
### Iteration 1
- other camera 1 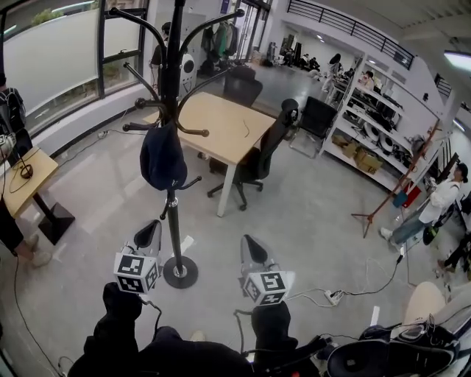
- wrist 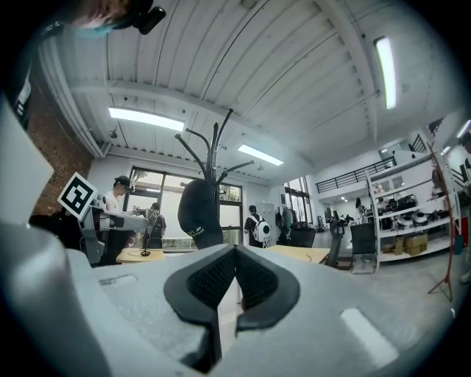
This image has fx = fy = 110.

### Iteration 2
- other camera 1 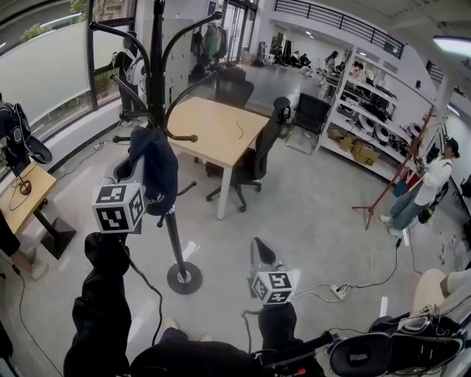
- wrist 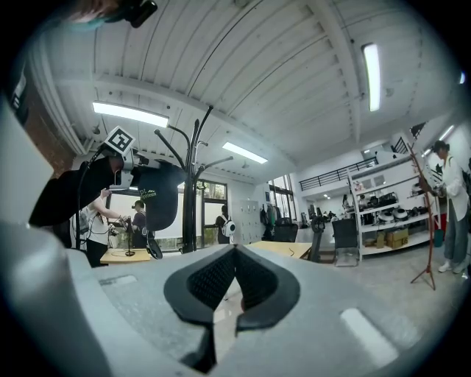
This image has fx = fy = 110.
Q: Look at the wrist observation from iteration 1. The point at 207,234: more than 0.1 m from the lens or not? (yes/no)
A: yes
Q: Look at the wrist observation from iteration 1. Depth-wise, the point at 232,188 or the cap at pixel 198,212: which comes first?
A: The cap at pixel 198,212 is nearer the lens.
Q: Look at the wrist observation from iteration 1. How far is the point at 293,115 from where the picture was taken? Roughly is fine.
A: The point at 293,115 sits about 1.6 m away.
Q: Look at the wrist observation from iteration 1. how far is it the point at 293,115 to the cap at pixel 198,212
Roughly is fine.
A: Looks like 2.2 m.
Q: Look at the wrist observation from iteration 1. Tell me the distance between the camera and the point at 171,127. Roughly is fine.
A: It's 1.4 m away.
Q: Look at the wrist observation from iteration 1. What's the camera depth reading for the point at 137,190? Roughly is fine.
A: Somewhere near 2.4 m.
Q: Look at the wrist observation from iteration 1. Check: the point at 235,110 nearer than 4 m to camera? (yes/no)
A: yes
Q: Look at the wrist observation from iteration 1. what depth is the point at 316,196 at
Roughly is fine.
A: Roughly 4.9 m from the viewpoint.
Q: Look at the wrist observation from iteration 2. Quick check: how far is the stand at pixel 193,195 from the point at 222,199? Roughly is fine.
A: I get 3.6 m.
